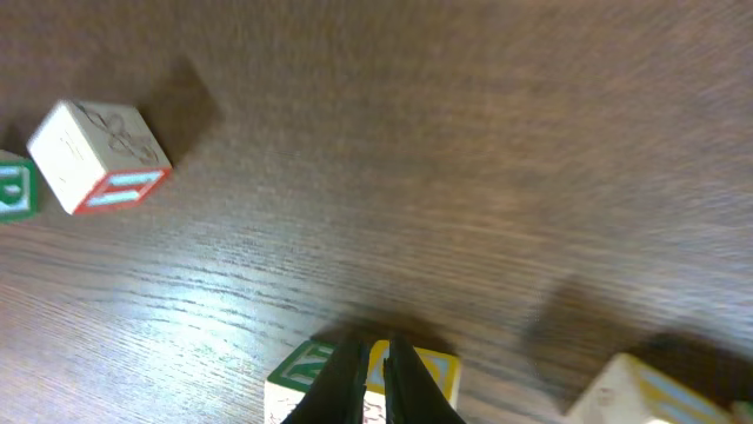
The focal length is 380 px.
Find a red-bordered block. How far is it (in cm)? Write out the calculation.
Location: (101, 153)
Edges: (63, 100), (130, 205)
Span in the image = sqrt((130 - 63)^2 + (205 - 100)^2) = 125 px
Real span ≈ 4.7 cm
Distance = focal length * real span / span in the image = 380 * 4.7 / 125 = 14.3 cm
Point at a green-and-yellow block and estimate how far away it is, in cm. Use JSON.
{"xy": [294, 376], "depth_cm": 12.8}
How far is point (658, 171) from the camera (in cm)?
10.5
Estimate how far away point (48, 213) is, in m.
0.193
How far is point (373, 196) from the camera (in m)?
0.133
